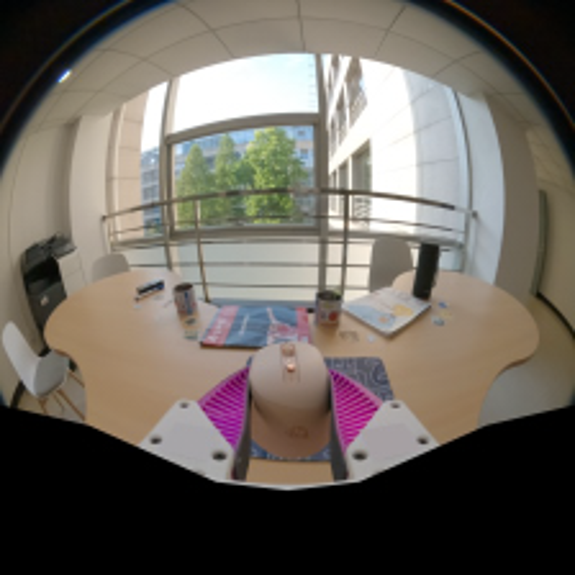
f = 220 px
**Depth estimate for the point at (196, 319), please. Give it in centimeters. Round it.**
Around 65 centimeters.

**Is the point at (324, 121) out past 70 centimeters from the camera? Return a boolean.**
true

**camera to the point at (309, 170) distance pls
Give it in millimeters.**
The point at (309, 170) sits about 1754 millimeters away.

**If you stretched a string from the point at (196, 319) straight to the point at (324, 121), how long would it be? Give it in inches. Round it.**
Estimated: 72 inches.

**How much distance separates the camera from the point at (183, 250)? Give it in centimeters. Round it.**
I'd estimate 216 centimeters.

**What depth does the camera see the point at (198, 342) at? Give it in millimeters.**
538 millimeters or so.

